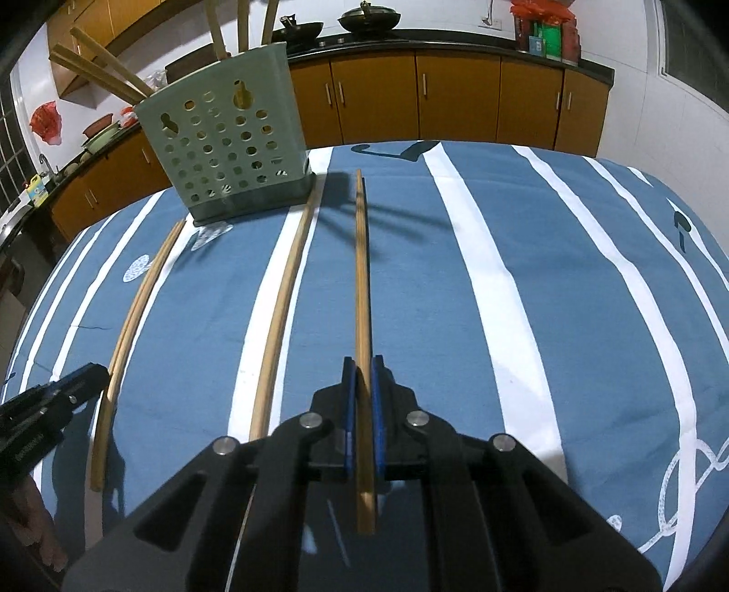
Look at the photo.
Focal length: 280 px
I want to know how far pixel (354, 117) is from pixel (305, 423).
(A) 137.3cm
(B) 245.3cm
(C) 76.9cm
A
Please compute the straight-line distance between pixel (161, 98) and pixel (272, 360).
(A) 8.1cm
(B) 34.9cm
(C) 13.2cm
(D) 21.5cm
D
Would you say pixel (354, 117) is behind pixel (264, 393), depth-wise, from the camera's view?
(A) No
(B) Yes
B
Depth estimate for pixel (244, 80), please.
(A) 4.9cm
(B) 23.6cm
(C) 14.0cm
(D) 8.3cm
C
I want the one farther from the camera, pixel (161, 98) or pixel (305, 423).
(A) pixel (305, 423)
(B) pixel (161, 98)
B
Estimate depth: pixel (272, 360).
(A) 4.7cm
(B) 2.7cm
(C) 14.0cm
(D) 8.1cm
C
